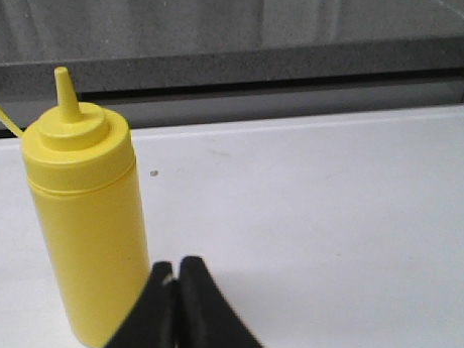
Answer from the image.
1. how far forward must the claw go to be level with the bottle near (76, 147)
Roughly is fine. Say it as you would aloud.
fifteen centimetres
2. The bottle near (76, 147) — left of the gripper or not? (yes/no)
yes
